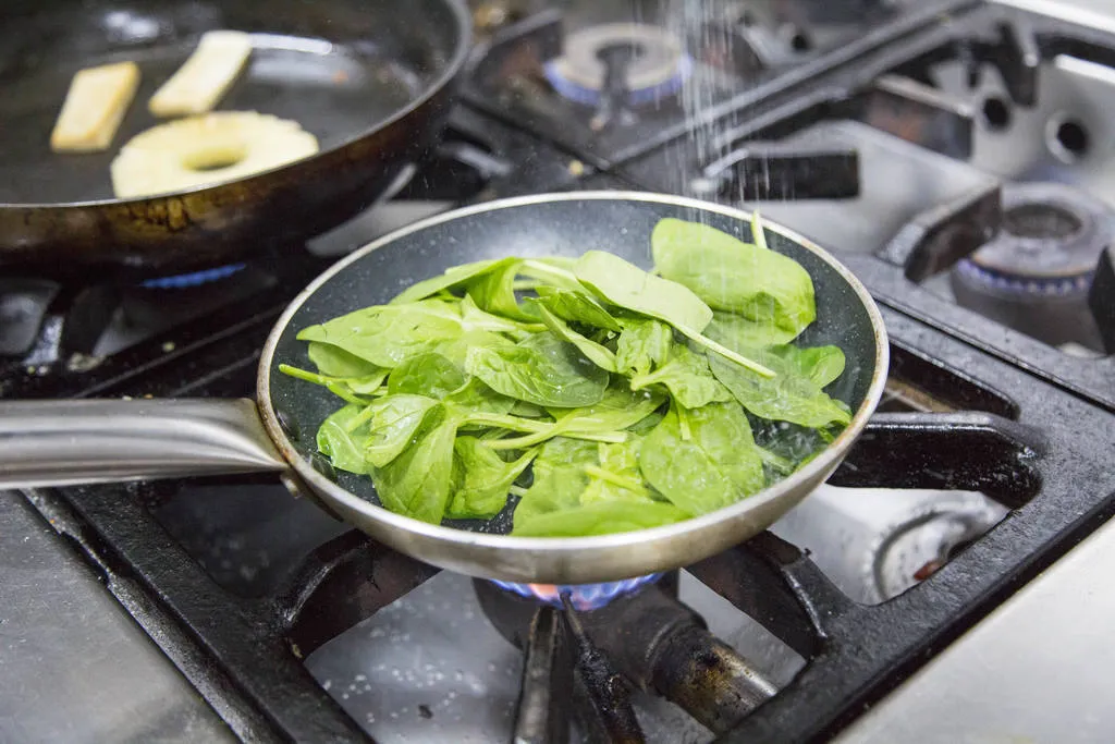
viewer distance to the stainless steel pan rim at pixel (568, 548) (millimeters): 531
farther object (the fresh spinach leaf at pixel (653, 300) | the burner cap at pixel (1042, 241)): burner cap
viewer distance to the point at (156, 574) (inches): 23
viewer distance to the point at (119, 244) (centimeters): 67
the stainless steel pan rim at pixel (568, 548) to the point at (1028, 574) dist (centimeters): 18
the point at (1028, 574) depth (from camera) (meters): 0.58
